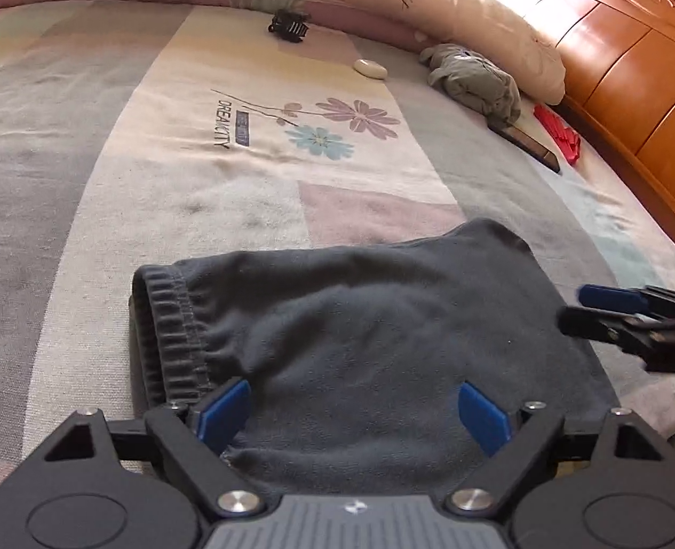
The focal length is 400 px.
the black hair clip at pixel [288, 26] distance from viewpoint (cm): 61.8
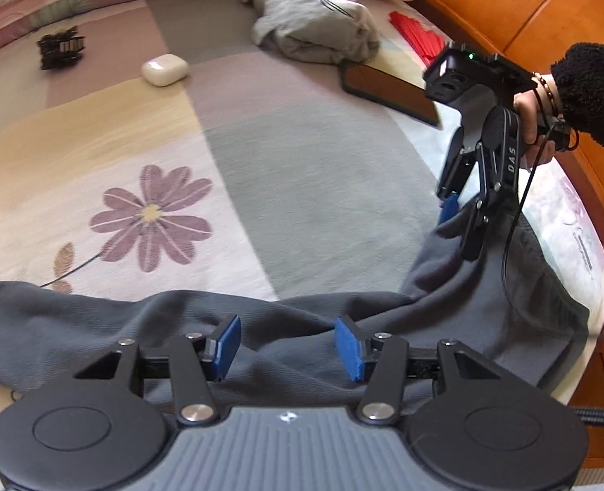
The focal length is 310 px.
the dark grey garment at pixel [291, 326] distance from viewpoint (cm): 21.7
